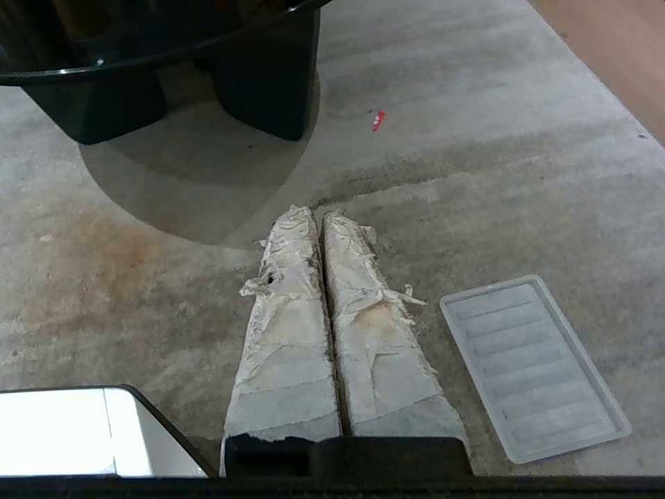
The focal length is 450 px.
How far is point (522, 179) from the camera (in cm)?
88.7
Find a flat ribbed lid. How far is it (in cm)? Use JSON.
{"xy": [534, 368], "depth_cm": 69.4}
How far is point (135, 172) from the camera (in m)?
1.016
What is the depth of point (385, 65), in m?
1.119
